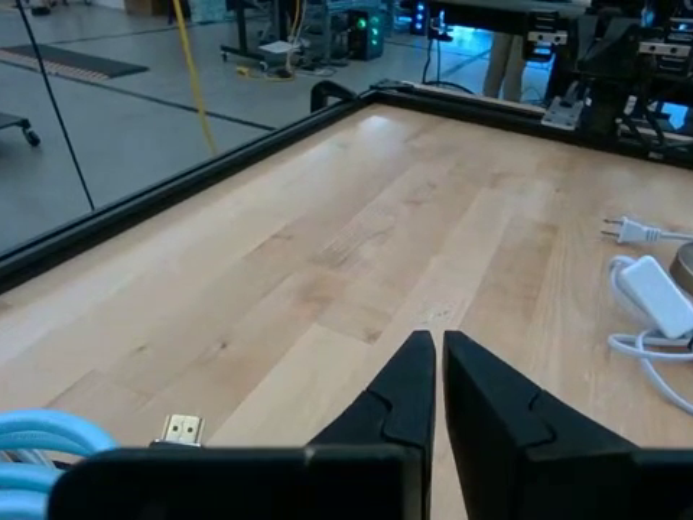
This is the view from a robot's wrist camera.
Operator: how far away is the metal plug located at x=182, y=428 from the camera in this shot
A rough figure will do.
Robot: 10 inches
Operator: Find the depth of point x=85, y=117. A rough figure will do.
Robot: 124 inches
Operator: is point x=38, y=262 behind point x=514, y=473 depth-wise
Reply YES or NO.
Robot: YES
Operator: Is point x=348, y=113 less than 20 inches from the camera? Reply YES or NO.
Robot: NO
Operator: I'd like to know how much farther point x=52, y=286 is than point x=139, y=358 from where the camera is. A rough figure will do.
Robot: 2 inches
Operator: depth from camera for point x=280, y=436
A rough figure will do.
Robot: 10 inches
